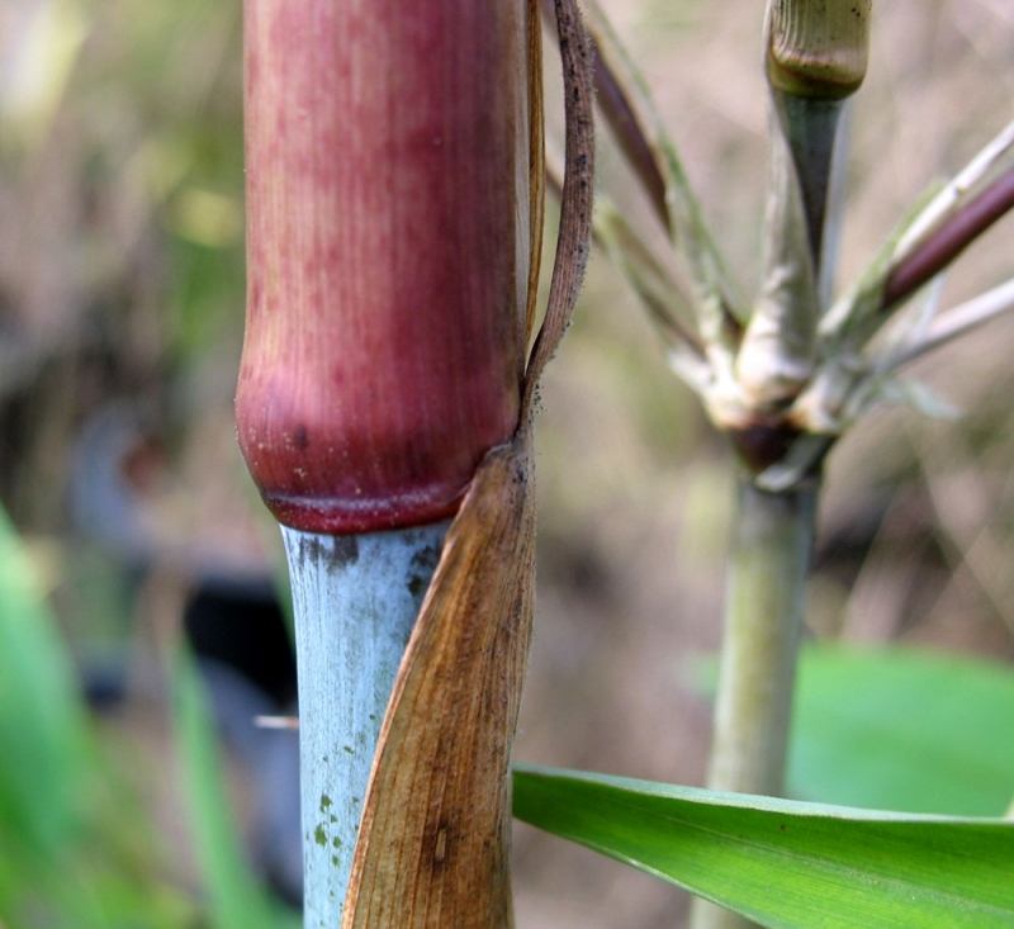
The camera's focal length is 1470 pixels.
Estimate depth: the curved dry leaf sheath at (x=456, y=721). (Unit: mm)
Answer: 104
